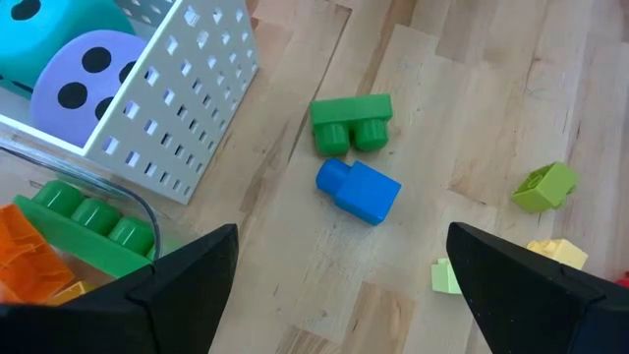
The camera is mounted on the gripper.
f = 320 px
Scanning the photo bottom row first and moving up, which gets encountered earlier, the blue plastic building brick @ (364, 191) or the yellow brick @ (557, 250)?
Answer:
The yellow brick
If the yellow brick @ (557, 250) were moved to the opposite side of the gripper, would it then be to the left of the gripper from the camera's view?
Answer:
Yes
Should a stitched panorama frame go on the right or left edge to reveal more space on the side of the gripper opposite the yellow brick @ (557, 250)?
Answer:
Left
